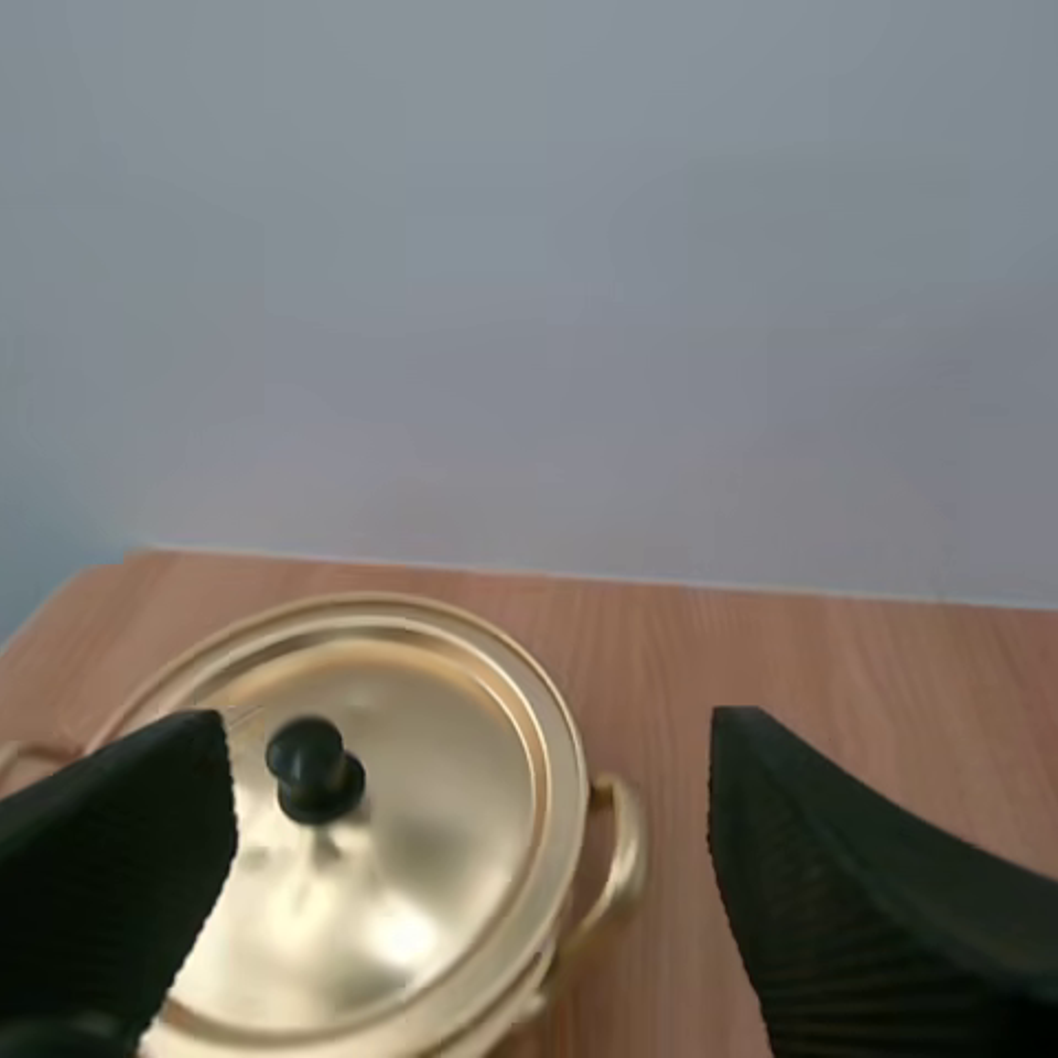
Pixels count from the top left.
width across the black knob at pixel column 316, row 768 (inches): 0.9
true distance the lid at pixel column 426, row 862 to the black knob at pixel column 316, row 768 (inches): 1.7
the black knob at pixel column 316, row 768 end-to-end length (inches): 1.3
